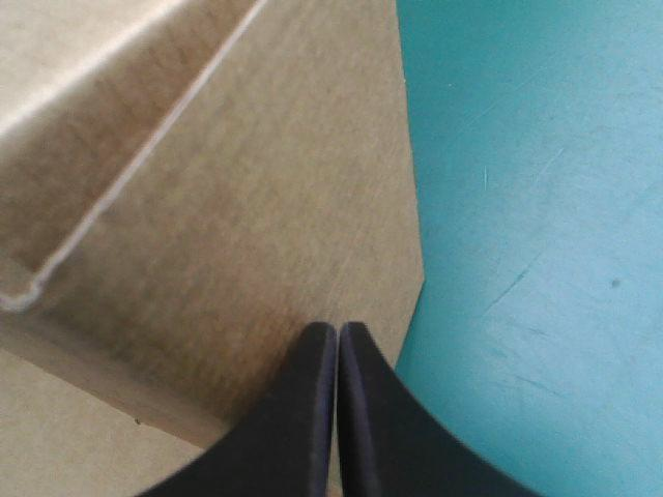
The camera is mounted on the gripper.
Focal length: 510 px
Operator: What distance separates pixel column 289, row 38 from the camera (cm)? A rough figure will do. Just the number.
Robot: 9
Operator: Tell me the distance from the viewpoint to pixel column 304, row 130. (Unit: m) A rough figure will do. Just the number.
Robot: 0.10
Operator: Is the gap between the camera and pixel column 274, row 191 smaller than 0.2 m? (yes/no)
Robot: Yes.
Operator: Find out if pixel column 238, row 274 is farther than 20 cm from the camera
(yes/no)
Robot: No.
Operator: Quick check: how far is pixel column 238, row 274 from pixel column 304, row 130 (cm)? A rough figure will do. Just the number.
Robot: 3
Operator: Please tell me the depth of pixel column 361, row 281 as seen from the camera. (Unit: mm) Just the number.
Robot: 151
